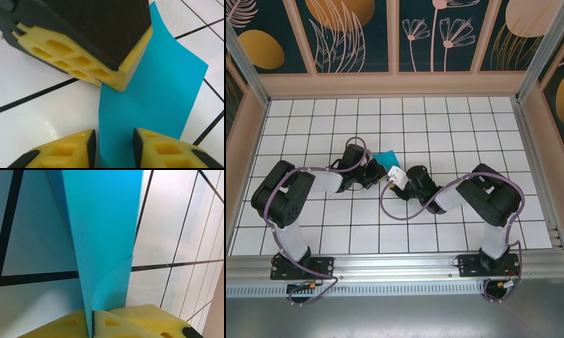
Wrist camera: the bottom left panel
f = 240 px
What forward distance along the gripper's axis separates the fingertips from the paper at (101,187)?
~4.1 cm
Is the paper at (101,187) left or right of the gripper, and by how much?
0.5 cm right
